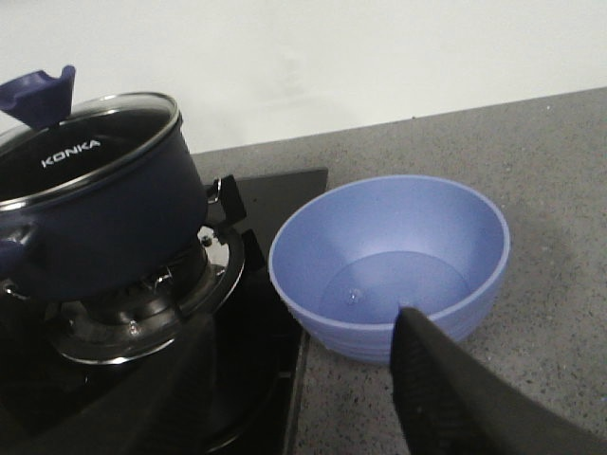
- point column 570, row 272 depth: 0.329 m
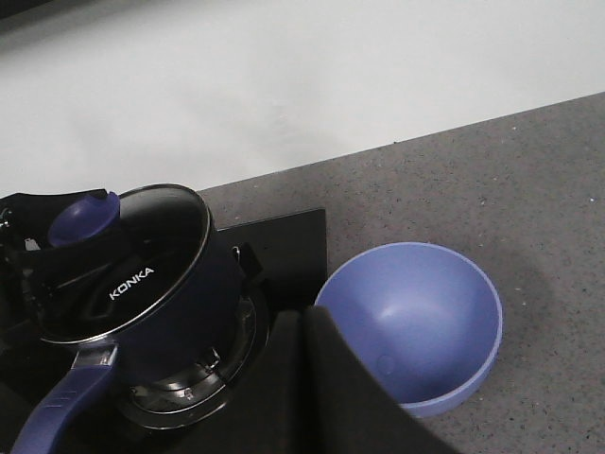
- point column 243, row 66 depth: 0.566 m
